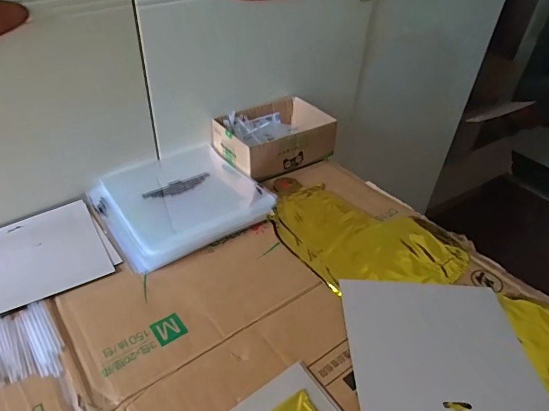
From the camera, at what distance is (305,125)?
78.6 cm

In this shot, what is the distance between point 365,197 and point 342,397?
342mm

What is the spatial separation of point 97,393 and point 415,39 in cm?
124.2

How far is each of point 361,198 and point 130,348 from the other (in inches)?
16.48

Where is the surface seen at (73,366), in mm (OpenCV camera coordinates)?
(-212, 170, 416)

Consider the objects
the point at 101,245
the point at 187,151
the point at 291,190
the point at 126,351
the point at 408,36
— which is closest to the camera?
the point at 126,351

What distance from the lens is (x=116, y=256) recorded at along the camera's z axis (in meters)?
0.539

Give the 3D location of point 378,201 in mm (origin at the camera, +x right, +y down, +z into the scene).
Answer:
(166, -6, 667)

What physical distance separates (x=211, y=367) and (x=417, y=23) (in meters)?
1.161

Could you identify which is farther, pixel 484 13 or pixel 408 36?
pixel 408 36

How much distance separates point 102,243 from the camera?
1.831 feet

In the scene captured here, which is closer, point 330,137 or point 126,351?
point 126,351

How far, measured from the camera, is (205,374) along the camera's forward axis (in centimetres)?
42.0

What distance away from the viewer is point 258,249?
565 millimetres

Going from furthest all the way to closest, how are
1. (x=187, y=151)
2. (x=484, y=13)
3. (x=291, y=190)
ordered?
(x=484, y=13) > (x=187, y=151) > (x=291, y=190)

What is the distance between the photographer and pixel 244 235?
1.926 feet

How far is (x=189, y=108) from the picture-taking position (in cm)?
73.9

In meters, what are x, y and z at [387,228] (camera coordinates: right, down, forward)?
(0.163, 0.033, 0.608)

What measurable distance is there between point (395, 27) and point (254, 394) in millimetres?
1172

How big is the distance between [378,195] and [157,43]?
1.460 ft

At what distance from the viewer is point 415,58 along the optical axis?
127.7 centimetres

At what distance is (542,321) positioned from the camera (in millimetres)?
515
